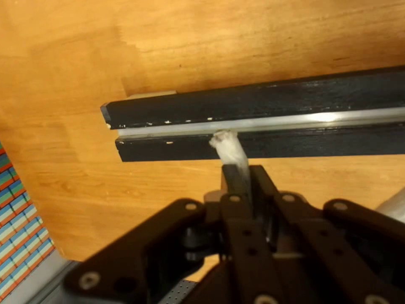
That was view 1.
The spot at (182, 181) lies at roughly forty-one centimetres from the camera.
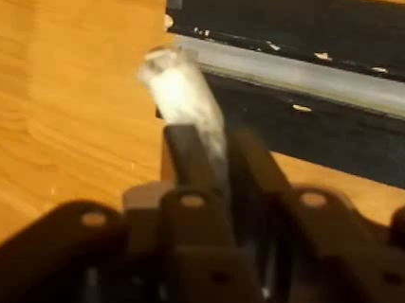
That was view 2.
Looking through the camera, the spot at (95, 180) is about forty-three centimetres away.
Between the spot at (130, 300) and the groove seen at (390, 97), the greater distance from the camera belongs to the groove seen at (390, 97).
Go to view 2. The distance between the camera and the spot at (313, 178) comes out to thirty-six centimetres.
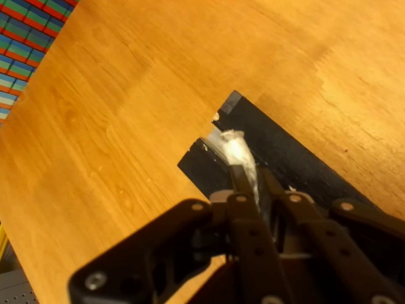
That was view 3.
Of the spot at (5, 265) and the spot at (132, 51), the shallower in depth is the spot at (132, 51).
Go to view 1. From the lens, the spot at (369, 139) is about twenty-five centimetres away.
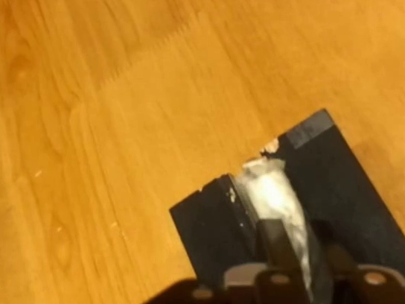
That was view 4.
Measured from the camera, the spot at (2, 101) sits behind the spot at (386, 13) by ten centimetres.
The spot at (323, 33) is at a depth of twenty-seven centimetres.
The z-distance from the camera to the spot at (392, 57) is twenty-five centimetres.
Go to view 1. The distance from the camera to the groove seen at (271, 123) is twenty-eight centimetres.
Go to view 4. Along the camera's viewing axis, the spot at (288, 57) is twenty-seven centimetres out.
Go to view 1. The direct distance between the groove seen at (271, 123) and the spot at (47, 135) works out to thirty-four centimetres.
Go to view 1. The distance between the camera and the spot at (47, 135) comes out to forty-five centimetres.
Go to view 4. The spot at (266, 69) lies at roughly twenty-eight centimetres from the camera.
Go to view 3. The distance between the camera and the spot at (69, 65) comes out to thirty-eight centimetres.
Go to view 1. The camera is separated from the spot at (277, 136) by twenty-seven centimetres.
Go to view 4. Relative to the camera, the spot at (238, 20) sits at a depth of twenty-nine centimetres.
